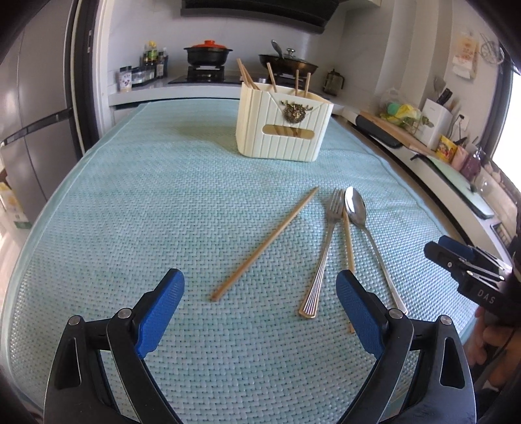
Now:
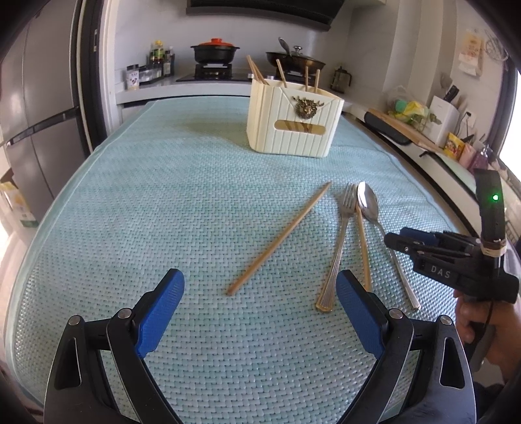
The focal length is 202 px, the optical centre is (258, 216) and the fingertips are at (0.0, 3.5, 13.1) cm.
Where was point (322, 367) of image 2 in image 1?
[305, 372]
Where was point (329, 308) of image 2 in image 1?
[312, 314]
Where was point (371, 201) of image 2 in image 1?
[358, 205]
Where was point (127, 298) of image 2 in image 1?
[115, 303]
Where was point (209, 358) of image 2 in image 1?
[194, 362]
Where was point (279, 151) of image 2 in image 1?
[267, 156]
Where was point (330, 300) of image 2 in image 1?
[314, 306]
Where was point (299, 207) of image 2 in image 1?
[285, 213]
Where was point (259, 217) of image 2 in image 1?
[244, 222]
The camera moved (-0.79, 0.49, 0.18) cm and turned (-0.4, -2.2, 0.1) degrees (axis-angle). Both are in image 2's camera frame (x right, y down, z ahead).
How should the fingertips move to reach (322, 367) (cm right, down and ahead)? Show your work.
In image 1: (305, 372)
Lens distortion: too large to triangulate
Depth by eye ≈ 11.8 cm
Right of the camera ≈ 4.9 cm
Down from the camera ≈ 11.7 cm
From the fingertips = (right, down, depth) - fingertips = (4.9, 11.7, 11.8) - (0.0, 3.5, 13.1) = (4.9, 8.2, -1.3) cm
Between the fingers? no
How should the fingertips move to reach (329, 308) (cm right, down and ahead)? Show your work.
In image 1: (312, 314)
Lens distortion: too large to triangulate
Depth by eye ≈ 15.5 cm
Right of the camera ≈ 6.1 cm
Down from the camera ≈ 8.0 cm
From the fingertips = (right, down, depth) - fingertips = (6.1, 8.0, 15.5) - (0.0, 3.5, 13.1) = (6.1, 4.5, 2.4) cm
Between the fingers? no
